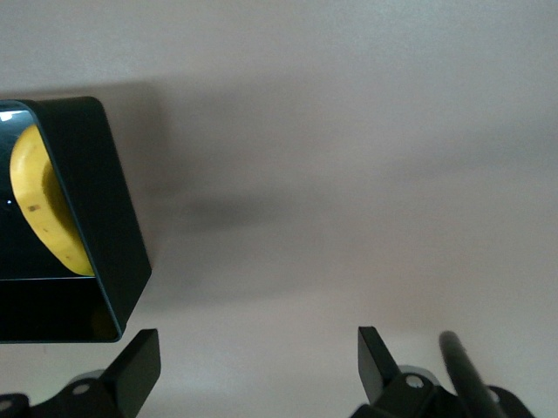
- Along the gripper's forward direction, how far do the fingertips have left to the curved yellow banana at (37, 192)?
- About 13.4 cm, forward only.
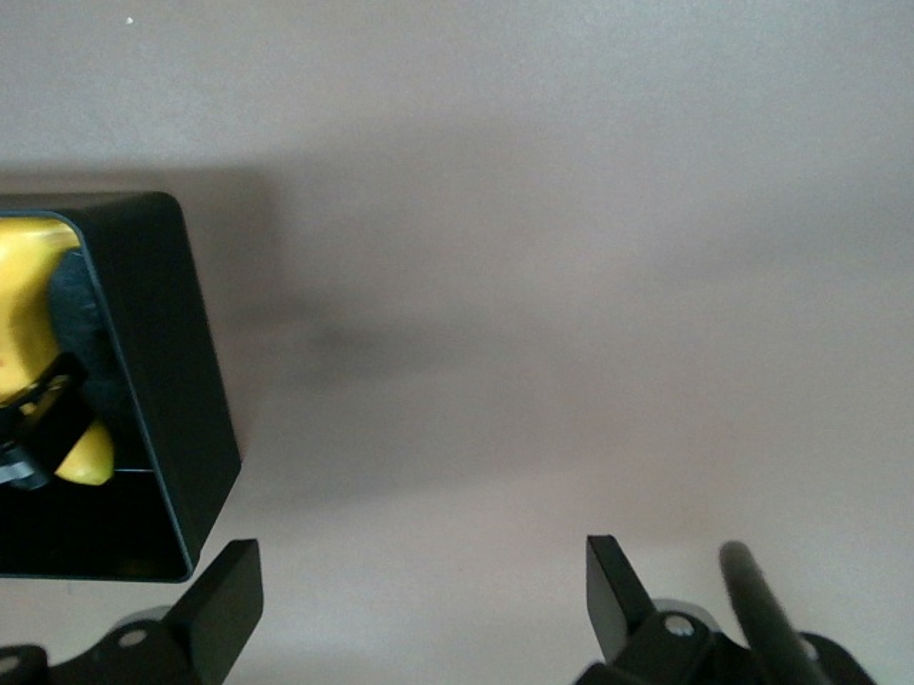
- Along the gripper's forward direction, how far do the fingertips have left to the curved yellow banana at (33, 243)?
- About 13.3 cm, forward only.
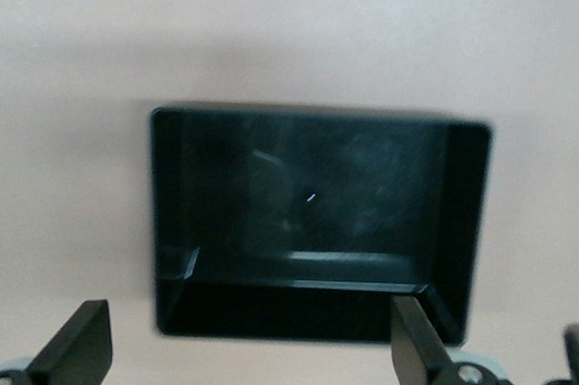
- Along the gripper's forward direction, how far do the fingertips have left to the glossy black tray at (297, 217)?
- About 37.4 cm, forward only.
